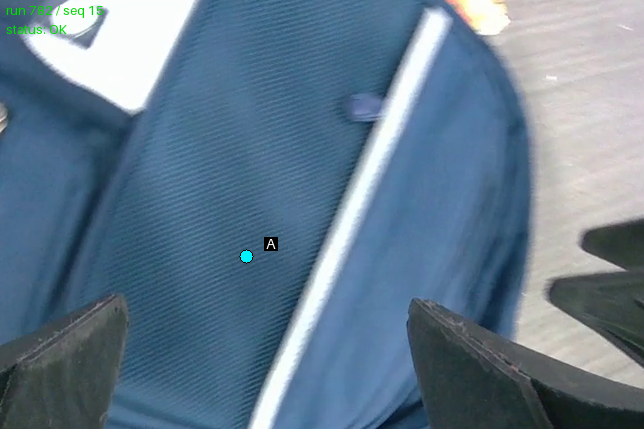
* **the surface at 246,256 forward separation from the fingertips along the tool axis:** 0.06 meters
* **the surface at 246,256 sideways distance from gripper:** 0.01 meters left
